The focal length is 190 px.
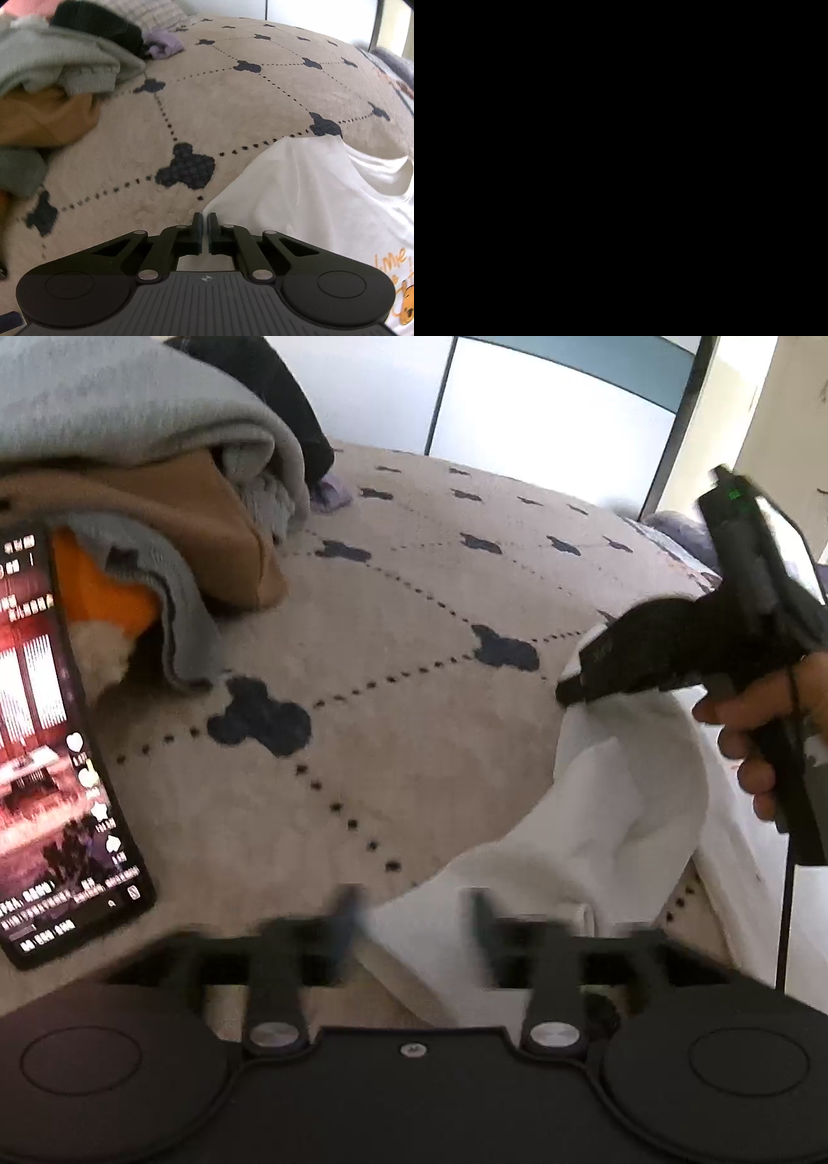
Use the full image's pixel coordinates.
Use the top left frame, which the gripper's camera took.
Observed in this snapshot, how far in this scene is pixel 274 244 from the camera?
75 mm

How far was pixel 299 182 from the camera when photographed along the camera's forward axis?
14.9cm

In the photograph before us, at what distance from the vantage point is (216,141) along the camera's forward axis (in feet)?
0.80

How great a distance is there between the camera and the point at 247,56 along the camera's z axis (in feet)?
1.33

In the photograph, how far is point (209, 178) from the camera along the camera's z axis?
21.1 centimetres

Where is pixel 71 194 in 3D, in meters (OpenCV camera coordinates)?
(-0.207, 0.033, 0.244)

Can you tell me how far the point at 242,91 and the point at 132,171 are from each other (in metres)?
0.22

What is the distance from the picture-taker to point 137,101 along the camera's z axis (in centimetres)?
36.6

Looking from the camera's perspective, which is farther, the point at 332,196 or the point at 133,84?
the point at 133,84

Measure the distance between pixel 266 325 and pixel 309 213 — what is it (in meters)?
0.12

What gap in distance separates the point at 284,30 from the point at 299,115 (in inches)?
21.79

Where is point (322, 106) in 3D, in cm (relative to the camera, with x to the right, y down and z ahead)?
(18.4, -10.6, 25.4)

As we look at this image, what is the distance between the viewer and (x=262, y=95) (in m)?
0.29

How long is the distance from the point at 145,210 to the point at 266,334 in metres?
0.19

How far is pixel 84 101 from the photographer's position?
0.907 ft

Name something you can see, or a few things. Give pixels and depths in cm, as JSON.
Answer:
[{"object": "white shirt", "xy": [311, 193], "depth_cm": 14.1}, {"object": "beige blanket", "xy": [220, 103], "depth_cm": 29.4}]

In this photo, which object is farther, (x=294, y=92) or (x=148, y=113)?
(x=148, y=113)

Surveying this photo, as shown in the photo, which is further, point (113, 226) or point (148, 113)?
point (148, 113)
